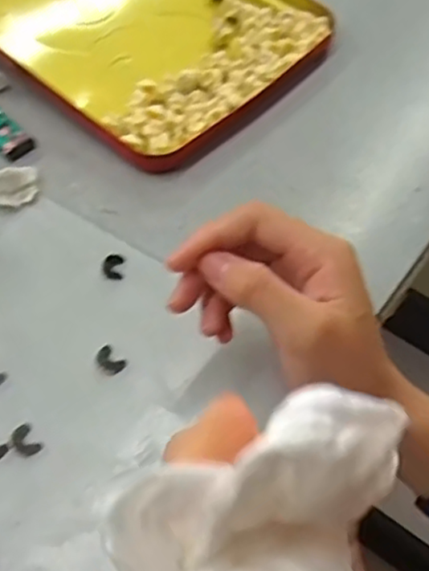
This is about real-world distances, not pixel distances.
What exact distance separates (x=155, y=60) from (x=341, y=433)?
0.44m

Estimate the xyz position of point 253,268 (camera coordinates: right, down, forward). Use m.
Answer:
(0.016, -0.007, 0.283)

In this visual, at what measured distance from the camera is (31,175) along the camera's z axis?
0.42 metres

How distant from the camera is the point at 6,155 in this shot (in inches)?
17.14

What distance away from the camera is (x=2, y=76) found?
0.48 m

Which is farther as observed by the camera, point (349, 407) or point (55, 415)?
point (55, 415)

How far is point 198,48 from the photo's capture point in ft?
1.63

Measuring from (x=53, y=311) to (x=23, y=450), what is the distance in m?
0.09

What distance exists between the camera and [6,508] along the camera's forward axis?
0.947 ft

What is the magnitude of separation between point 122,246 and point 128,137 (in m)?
0.08

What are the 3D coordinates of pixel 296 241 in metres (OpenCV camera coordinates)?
(0.035, -0.018, 0.289)

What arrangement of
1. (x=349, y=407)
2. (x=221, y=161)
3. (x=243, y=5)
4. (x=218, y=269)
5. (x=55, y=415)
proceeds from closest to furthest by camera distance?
(x=349, y=407) → (x=218, y=269) → (x=55, y=415) → (x=221, y=161) → (x=243, y=5)

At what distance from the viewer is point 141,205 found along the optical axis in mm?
416

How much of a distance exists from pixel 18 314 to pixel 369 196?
0.740 feet

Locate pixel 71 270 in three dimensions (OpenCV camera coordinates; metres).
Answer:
(-0.084, -0.009, 0.379)

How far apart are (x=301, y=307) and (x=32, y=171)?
22.7cm

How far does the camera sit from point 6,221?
39.9cm

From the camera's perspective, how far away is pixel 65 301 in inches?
14.41

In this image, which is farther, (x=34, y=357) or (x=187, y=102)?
(x=187, y=102)

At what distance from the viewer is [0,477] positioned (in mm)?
299

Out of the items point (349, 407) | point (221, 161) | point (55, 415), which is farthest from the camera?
point (221, 161)

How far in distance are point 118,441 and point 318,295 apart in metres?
0.12

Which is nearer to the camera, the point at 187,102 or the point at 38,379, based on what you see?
the point at 38,379
